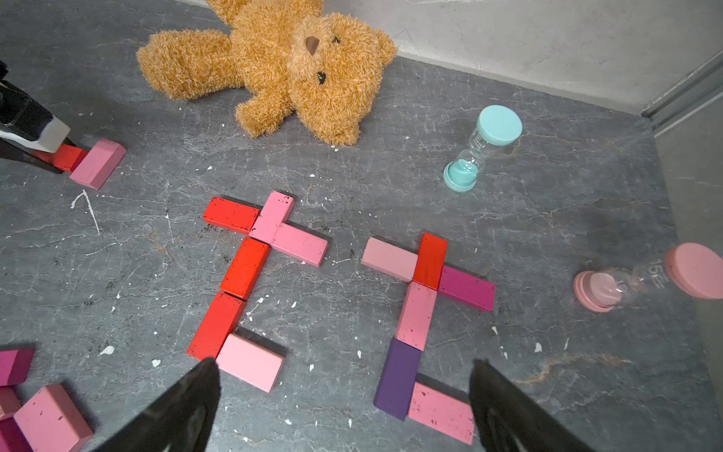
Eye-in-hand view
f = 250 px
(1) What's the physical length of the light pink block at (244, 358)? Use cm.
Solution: I make the light pink block at (244, 358) about 6.0 centimeters.
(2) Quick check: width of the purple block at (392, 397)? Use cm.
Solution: Looks like 3.2 centimeters.
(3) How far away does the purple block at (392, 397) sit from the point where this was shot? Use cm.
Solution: About 23.9 centimeters from the camera.
